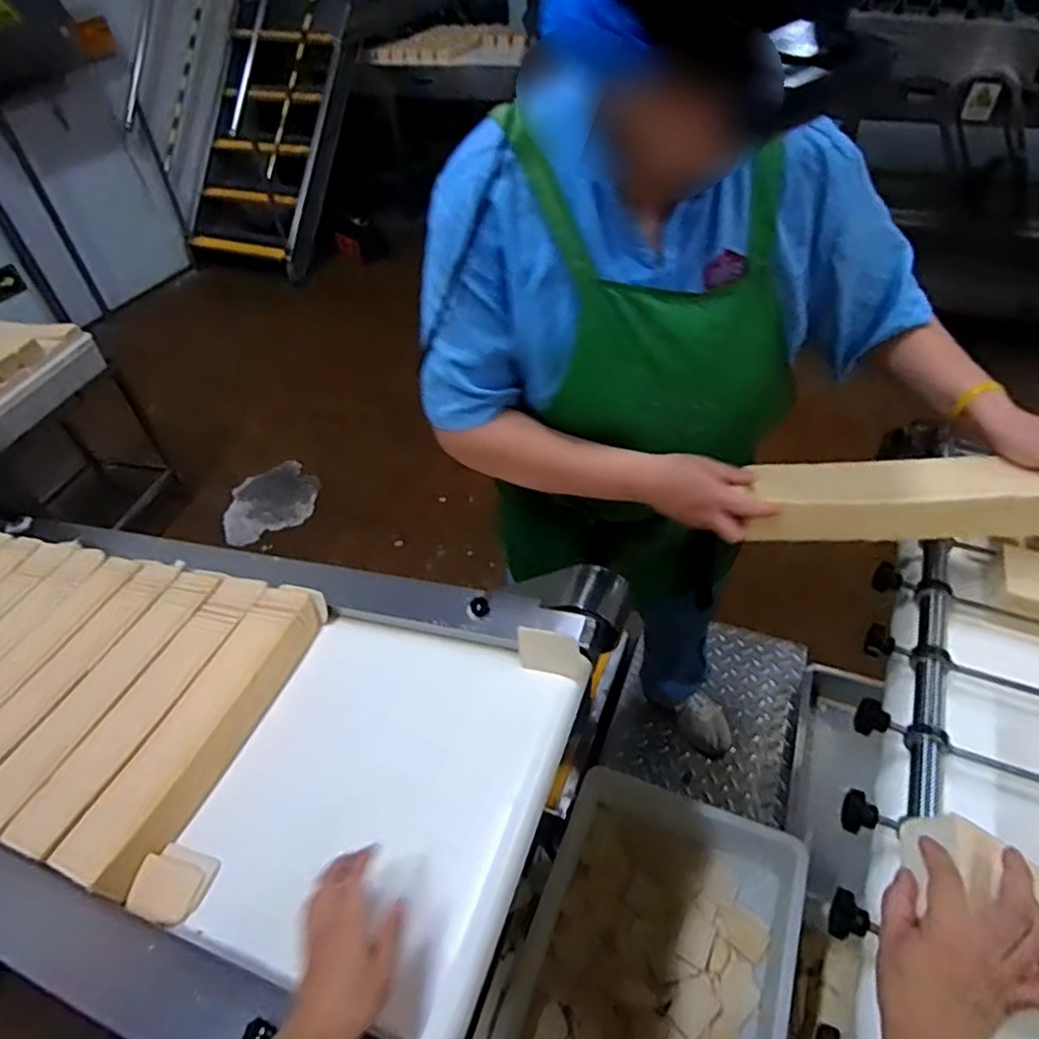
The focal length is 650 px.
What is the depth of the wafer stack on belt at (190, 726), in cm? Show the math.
Endpoints: (318, 594), (80, 885)
Real size ~ 45.5 cm
Size in the image = sqrt((318 - 80)**2 + (885 - 594)**2) = 376 px
Depth = focal length * real size / size in the image = 650 * 45.5 / 376 = 78.7 cm
